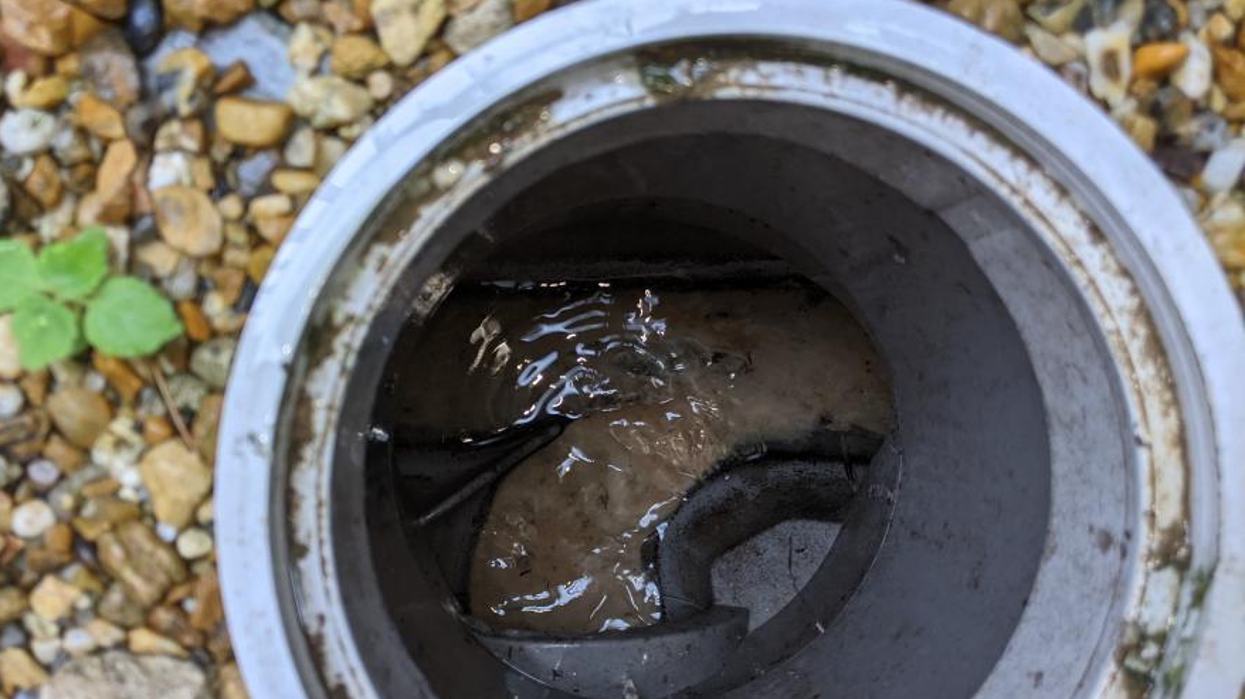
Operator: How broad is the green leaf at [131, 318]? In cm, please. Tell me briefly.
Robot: Close to 1.5 cm.
